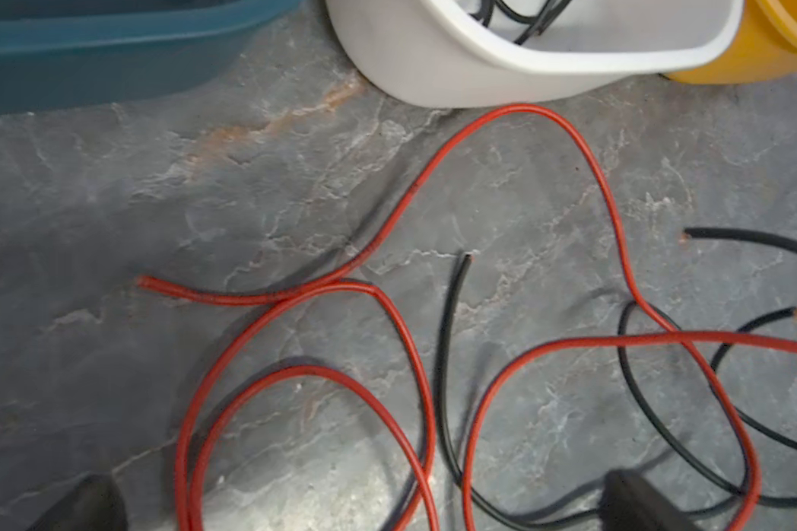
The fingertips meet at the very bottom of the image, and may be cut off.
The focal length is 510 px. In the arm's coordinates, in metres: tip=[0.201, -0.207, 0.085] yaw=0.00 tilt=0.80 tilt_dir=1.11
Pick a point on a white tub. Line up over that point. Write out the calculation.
White tub: at (652, 17)
Where the gripper would land: (245, 442)
Offset right in the image ~ 0.157 m
Offset up in the image ~ 0.154 m
Image right, in the arm's axes = (cos(yaw), sin(yaw)) = (cos(0.00), sin(0.00)) = (1.000, 0.000)
Image up, in the arm's axes = (-sin(yaw), cos(yaw)) = (0.000, 1.000)
Move = offset right * image right + offset up * image up = 0.157 * (1.000, 0.000) + 0.154 * (0.000, 1.000) = (0.157, 0.154) m
New position = tip + move = (0.201, -0.207) + (0.157, 0.154) = (0.358, -0.053) m
Distance to move = sqrt(0.157**2 + 0.154**2) = 0.220 m
Lined up already (within 0.02 m)? 0.220 >= 0.02, so no
